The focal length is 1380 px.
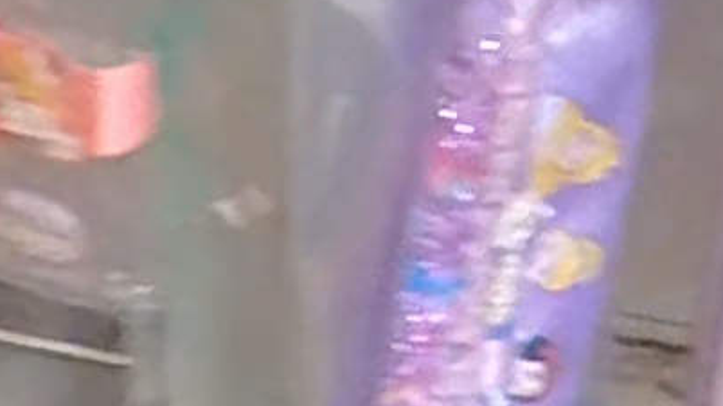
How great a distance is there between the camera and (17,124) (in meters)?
0.529

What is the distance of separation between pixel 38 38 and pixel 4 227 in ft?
0.289

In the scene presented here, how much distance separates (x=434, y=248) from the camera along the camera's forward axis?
18.89 inches

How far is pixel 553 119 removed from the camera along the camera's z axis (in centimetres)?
47.3

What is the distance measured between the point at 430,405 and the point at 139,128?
150mm

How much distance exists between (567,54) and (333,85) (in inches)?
3.15

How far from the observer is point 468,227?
47.6cm

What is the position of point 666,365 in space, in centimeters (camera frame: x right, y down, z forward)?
(14.0, 7.5, 62.7)

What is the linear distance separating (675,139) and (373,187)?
0.134 metres

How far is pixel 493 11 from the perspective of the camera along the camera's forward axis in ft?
1.498

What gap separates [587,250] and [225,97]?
0.478 feet

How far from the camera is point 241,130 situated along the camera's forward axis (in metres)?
0.517

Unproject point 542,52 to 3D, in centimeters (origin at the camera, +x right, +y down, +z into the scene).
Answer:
(6.1, -5.1, 46.5)

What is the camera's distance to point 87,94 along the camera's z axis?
51.3cm

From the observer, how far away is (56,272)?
1.808 ft

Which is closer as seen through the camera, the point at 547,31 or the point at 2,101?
the point at 547,31

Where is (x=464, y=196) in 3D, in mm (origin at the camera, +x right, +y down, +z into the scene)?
(35, -2, 472)

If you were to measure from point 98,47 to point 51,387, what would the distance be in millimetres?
246

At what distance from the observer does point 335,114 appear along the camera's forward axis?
1.560 ft
